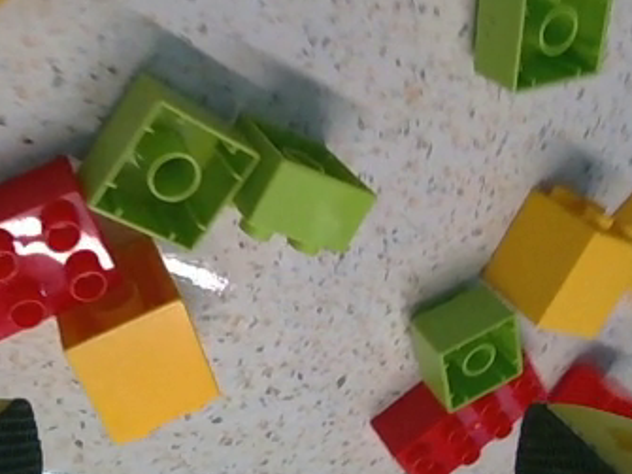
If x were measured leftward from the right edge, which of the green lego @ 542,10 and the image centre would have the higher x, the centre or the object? The centre.
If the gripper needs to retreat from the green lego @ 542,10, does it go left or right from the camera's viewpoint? Left.
